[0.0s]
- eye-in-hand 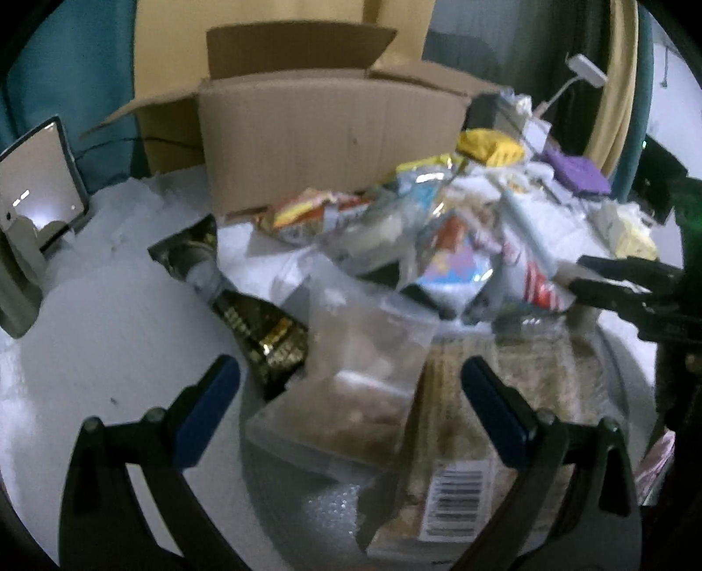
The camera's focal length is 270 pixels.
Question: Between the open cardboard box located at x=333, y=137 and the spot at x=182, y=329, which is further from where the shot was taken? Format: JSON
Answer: {"value": "open cardboard box located at x=333, y=137"}

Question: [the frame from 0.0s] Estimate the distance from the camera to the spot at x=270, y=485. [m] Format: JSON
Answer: {"value_m": 0.103}

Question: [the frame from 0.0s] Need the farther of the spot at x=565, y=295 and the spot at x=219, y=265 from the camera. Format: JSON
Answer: {"value": "spot at x=219, y=265"}

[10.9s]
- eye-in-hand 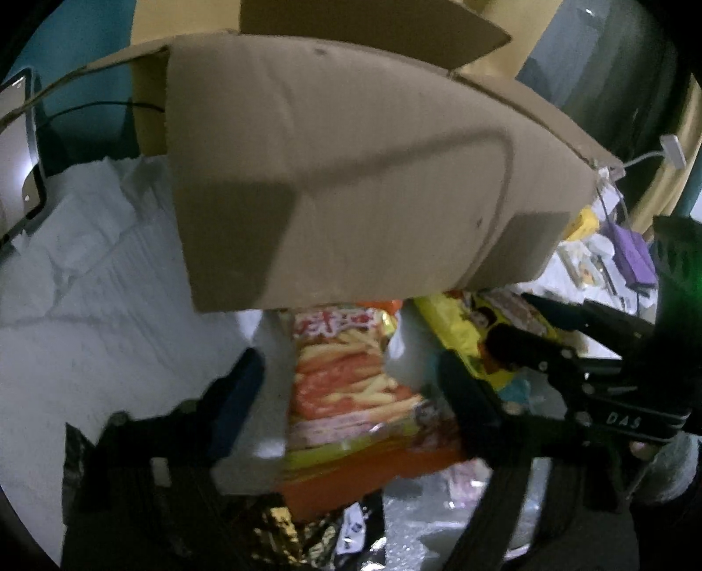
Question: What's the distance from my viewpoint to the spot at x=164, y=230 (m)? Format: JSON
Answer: {"value_m": 0.159}

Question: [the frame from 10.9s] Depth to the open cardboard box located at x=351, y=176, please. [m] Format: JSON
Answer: {"value_m": 0.079}

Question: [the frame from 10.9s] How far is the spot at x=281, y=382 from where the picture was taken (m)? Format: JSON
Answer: {"value_m": 0.126}

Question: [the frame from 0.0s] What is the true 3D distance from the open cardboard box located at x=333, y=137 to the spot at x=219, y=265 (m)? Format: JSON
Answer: {"value_m": 0.140}

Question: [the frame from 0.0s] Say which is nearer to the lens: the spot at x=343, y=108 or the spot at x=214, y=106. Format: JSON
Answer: {"value": "spot at x=214, y=106"}

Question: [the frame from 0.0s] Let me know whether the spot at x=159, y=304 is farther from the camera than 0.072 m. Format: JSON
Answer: {"value": true}

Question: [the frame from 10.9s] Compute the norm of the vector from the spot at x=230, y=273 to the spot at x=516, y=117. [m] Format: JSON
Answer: {"value_m": 0.130}

